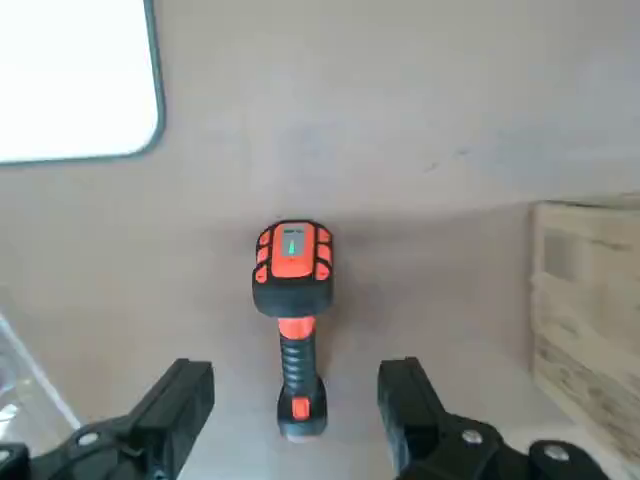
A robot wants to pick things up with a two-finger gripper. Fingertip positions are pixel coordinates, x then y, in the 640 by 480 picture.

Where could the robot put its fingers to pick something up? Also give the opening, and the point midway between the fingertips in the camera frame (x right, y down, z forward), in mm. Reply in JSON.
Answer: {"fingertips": [[269, 334], [327, 335]], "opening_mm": 53, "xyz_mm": [-22, 83, 354]}

